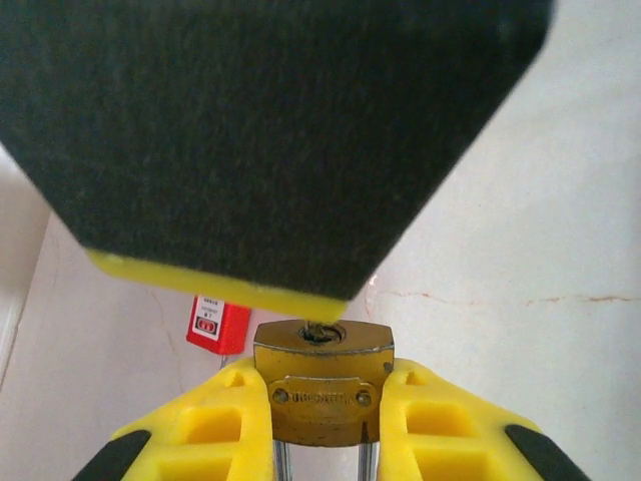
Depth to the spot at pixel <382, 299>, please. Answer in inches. 8.5in
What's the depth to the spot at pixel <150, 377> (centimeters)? 31.8cm
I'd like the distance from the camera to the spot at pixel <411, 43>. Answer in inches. 1.1in
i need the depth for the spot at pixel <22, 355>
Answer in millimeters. 462mm
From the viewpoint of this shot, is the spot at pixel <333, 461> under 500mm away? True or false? True
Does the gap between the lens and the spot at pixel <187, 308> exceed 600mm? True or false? False
